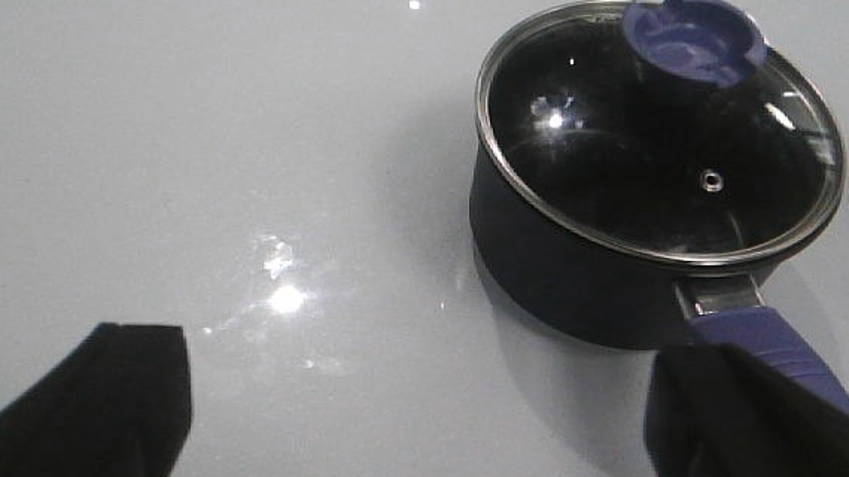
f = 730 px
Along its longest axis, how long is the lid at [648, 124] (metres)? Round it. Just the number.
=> 0.17
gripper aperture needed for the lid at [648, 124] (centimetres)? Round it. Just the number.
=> 11
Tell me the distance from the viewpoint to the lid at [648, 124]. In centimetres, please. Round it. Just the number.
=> 33
